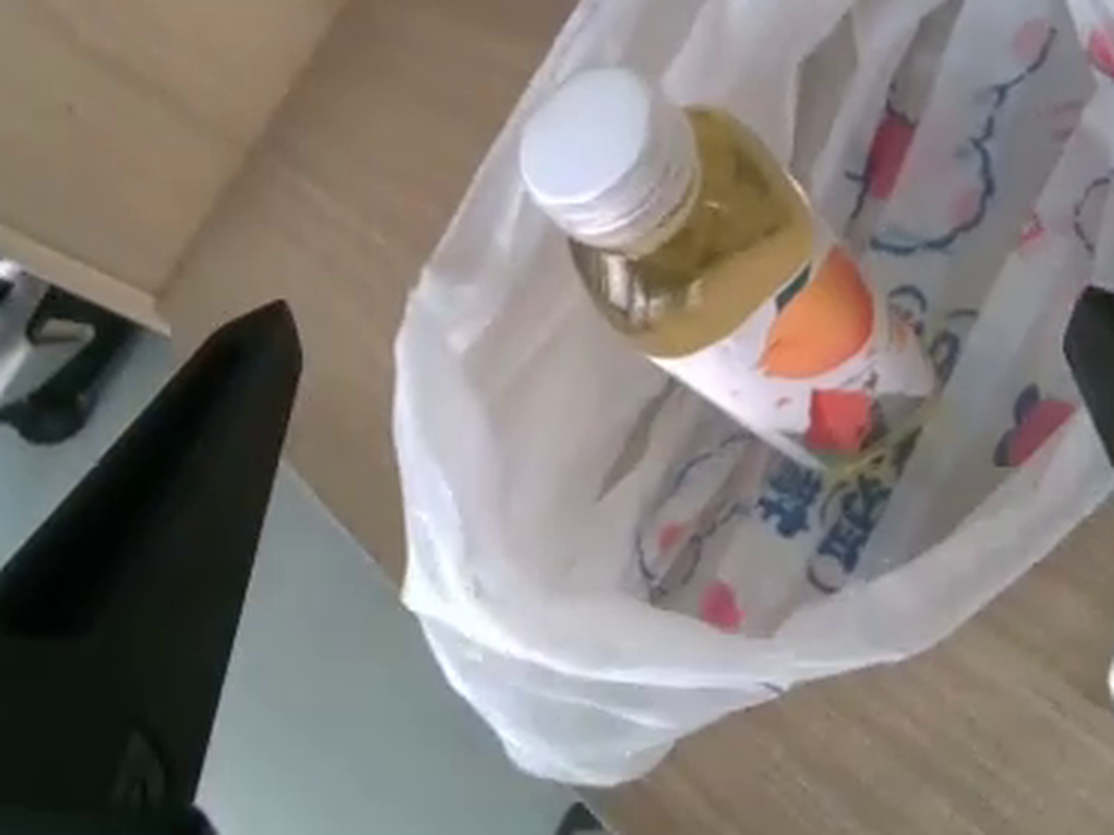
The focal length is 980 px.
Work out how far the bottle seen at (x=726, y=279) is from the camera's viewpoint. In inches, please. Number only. 9.4
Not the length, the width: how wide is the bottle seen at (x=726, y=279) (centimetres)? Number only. 5.8
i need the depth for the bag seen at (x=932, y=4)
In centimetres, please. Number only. 39.1
